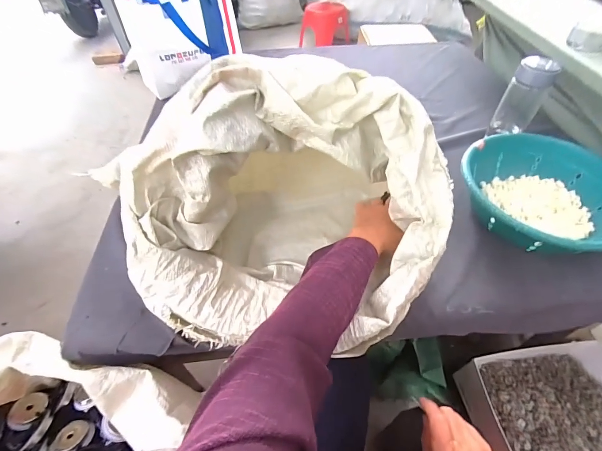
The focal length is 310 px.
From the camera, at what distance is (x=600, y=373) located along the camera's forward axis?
0.70 meters

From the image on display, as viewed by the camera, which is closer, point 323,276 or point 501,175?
point 323,276

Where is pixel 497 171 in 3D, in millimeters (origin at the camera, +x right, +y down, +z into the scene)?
(393, -108, 621)

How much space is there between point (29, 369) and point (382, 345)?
61.8 centimetres

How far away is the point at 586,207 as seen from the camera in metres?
0.55

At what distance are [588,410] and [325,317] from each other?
742mm

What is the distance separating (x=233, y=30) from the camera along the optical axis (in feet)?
2.89

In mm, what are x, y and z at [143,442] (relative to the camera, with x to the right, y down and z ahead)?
(-214, 294, 424)

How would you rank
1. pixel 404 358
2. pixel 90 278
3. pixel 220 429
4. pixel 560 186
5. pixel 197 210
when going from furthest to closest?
1. pixel 404 358
2. pixel 560 186
3. pixel 90 278
4. pixel 197 210
5. pixel 220 429

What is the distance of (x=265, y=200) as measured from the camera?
0.55m

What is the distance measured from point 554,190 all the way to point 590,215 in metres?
0.07

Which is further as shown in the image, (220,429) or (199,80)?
(199,80)

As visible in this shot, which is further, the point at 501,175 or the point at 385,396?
the point at 385,396

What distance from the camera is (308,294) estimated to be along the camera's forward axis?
32.2 centimetres

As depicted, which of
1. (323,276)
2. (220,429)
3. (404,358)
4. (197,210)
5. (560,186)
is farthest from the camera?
(404,358)

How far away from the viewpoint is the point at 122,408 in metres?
0.43

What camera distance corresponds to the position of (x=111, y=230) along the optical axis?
544 millimetres

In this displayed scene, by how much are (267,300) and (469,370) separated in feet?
1.75

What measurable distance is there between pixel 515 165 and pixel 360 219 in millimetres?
365

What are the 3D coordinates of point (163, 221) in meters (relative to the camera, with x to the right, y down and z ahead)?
(-0.180, -0.006, 0.409)

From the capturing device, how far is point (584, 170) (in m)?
0.56

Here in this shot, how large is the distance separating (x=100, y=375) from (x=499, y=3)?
4.208ft

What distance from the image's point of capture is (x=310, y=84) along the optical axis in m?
0.35
